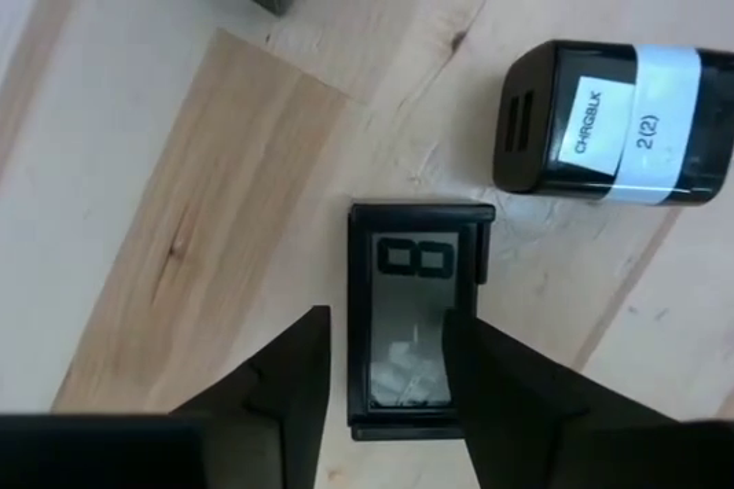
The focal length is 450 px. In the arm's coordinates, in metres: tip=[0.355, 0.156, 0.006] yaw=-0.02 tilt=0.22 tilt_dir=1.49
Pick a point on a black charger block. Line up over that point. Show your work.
Black charger block: pixel (615, 122)
Going straight down, the gripper lands at: (388, 320)
Error right in the image ≈ 0.042 m
Error up in the image ≈ 0.047 m
Image right, in the arm's axes = (cos(yaw), sin(yaw)) = (cos(-0.02), sin(-0.02)) = (1.000, -0.020)
Image up, in the arm's axes = (-sin(yaw), cos(yaw)) = (0.020, 1.000)
Move = error right × image right + error up × image up = 0.042 × (1.000, -0.020) + 0.047 × (0.020, 1.000) = (0.043, 0.046) m
Goal = tip + move = (0.355, 0.156) + (0.043, 0.046) = (0.398, 0.202) m
Distance to move = √(0.043² + 0.046²) = 0.063 m
Lined up before moving (within 0.02 m)? 0.063 ≥ 0.02, so no
